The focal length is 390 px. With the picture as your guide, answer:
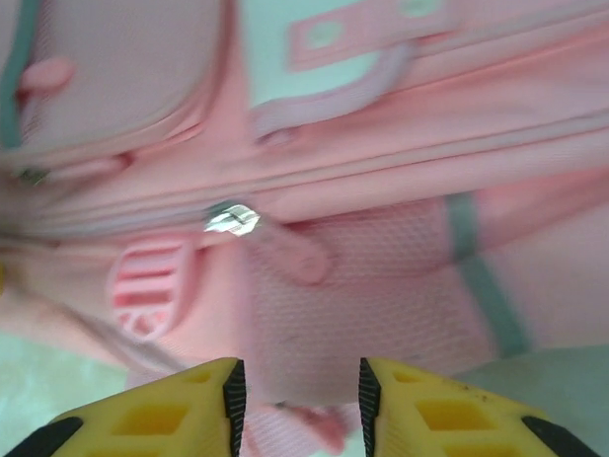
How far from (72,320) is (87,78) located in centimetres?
9.9

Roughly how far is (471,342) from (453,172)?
2.00 inches

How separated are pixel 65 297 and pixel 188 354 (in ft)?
0.202

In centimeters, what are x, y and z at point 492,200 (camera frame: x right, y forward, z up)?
(5.7, 11.9, 0.8)

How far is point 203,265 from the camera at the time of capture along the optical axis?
0.139 meters

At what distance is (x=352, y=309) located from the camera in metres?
0.125

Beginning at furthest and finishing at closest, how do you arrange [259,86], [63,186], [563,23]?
[63,186] → [259,86] → [563,23]

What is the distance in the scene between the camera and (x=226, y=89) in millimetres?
144

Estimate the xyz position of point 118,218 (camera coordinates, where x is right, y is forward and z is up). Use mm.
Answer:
(-71, 147, 4)

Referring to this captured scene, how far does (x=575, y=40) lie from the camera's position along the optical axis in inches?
4.35

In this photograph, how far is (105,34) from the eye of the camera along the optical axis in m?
0.159

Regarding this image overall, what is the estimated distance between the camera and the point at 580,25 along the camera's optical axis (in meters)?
0.108

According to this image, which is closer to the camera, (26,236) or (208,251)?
(208,251)

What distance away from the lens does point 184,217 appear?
5.51 inches

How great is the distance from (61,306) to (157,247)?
2.25 inches

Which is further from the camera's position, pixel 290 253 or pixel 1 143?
pixel 1 143

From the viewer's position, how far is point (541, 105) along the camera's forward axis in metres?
0.111

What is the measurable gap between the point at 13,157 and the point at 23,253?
40 mm

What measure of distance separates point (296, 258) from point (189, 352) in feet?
0.169

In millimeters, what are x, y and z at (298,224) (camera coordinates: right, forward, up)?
(-2, 133, 1)

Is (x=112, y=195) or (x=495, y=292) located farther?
(x=112, y=195)

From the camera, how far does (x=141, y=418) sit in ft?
0.232

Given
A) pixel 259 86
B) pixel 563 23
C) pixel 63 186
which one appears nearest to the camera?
pixel 563 23
